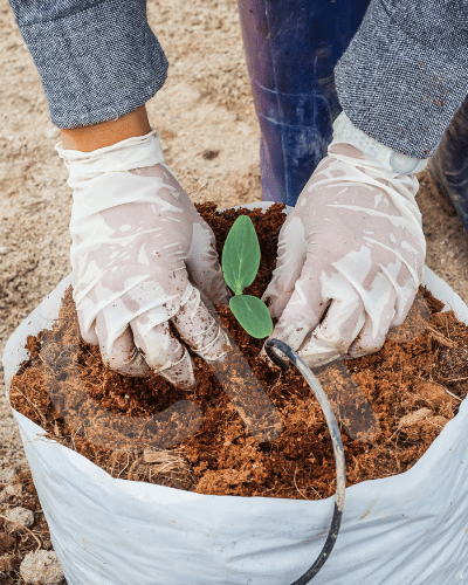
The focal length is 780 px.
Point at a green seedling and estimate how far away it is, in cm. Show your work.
Position in the image: (245, 276)
Endpoints: (236, 219), (256, 338)
Apparent size = √((256 − 236)² + (338 − 219)²) = 121 px
Physical size ≈ 8.7 cm
Depth = focal length × physical size / apparent size = 780 × 8.7 / 121 = 56.1 cm
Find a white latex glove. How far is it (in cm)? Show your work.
Position in the image: (140, 261)
Endpoints: (110, 146), (173, 383)
Apparent size = √((173 − 110)² + (383 − 146)²) = 245 px
Physical size ≈ 17.8 cm
Depth = focal length × physical size / apparent size = 780 × 17.8 / 245 = 56.7 cm
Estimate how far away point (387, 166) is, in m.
0.59
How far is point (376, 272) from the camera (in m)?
0.56
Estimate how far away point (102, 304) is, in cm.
55.3
